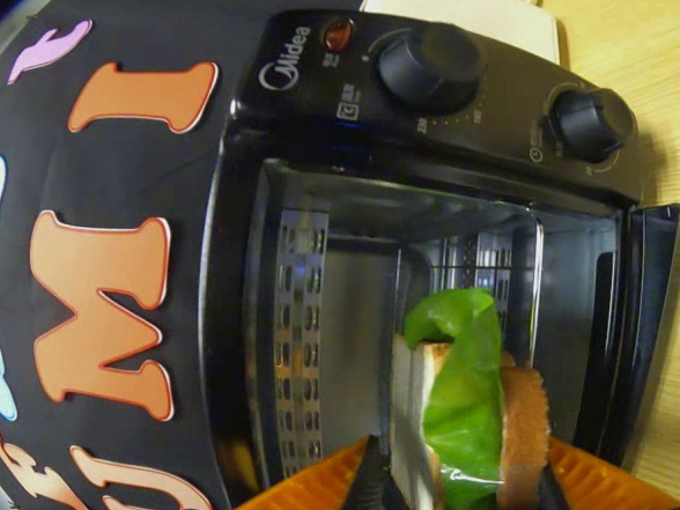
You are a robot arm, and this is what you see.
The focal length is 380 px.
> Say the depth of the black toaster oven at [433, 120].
Looks like 11.0 cm.
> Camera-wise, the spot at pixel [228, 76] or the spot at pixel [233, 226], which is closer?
The spot at pixel [233, 226] is the nearer one.
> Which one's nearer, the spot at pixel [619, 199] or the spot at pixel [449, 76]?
The spot at pixel [449, 76] is closer.
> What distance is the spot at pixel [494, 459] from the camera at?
Around 9.0 cm.
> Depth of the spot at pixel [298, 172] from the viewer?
11.6 cm or so.
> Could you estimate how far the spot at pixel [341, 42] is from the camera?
It's roughly 10.9 cm from the lens.
